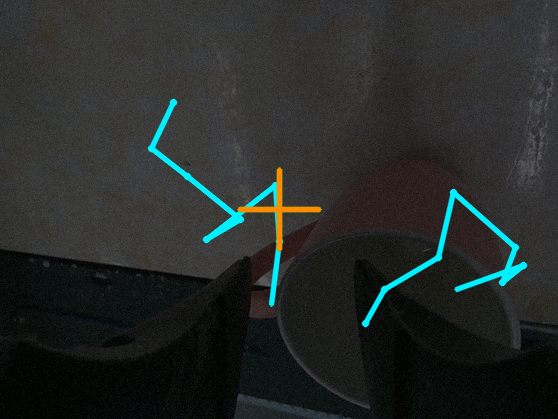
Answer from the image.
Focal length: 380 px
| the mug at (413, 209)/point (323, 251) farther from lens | point (323, 251) |
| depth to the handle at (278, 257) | 17.9cm |
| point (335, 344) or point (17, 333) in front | point (335, 344) |
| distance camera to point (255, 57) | 20.7cm |
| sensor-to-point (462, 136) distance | 18.3cm |
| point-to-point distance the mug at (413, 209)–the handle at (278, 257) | 7.5cm |
